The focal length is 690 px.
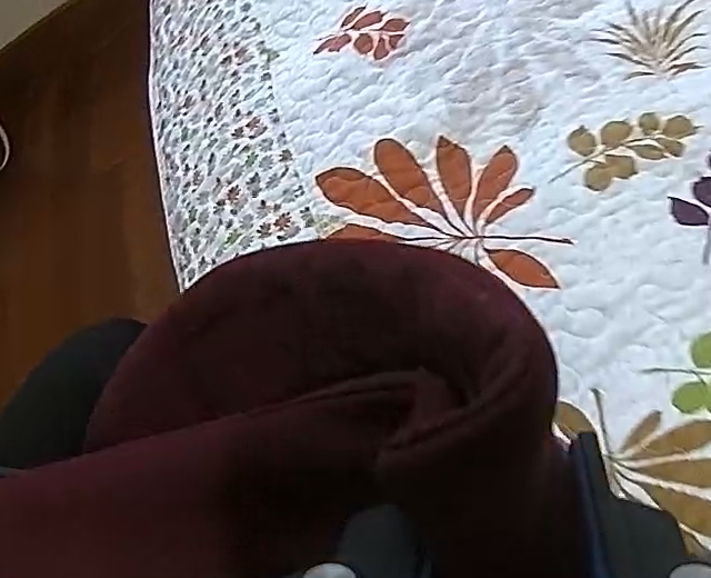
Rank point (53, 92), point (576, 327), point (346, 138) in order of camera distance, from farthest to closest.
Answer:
point (53, 92) → point (346, 138) → point (576, 327)

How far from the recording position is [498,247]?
0.409m

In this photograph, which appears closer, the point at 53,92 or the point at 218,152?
the point at 218,152

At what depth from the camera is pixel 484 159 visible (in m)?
0.438

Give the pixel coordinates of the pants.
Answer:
[330,404]

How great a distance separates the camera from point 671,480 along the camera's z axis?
32.4cm

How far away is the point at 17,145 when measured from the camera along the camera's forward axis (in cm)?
138.1

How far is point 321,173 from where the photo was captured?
46.8 centimetres

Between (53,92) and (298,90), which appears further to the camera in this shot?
(53,92)

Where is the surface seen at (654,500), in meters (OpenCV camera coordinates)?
(0.154, 0.113, 0.323)

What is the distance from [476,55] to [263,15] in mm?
198

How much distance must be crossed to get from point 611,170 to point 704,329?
0.121 m

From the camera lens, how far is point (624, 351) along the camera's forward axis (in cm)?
36.4

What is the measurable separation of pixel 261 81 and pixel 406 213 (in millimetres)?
181

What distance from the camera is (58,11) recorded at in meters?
1.315

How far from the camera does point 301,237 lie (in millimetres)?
455

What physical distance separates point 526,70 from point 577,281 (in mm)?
170

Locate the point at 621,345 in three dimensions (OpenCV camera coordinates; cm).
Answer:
(15.0, 3.2, 36.6)
